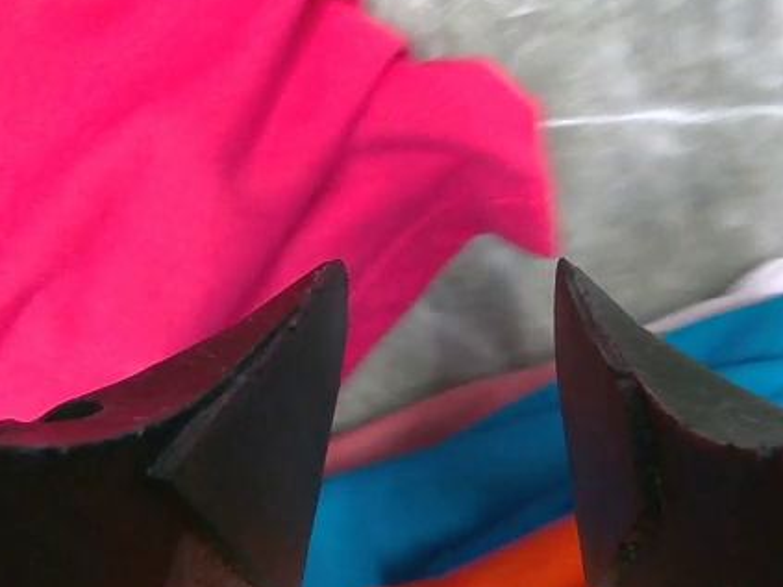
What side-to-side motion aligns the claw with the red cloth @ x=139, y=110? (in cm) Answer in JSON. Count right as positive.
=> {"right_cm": -6.7}
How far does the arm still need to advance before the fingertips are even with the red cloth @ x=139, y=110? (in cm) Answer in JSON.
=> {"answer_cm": 3.1}
